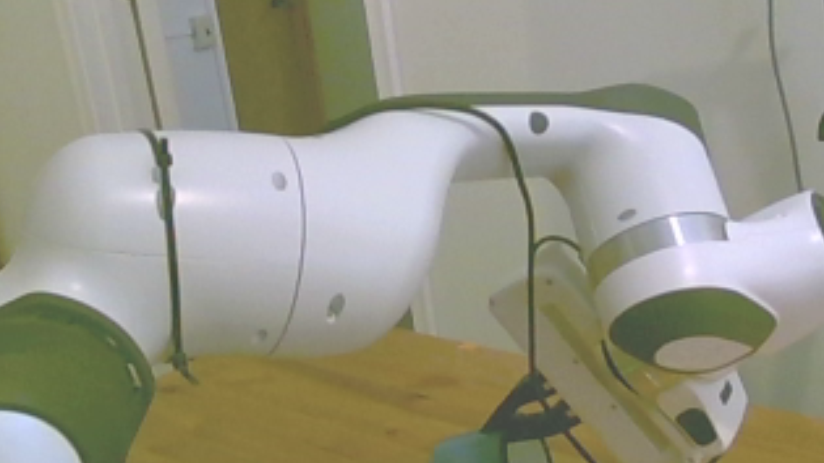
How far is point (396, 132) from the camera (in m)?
0.517
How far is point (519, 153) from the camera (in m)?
0.602
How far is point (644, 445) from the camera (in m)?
0.761
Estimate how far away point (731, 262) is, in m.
0.590
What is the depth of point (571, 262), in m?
0.746
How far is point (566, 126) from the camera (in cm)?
61.1
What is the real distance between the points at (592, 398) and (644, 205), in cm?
22.0
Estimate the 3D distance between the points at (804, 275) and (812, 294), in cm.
1.5
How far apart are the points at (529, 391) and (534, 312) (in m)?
0.079
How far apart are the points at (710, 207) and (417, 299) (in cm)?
21.4
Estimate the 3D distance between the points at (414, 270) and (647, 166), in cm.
19.9
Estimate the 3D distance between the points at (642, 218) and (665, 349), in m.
0.076
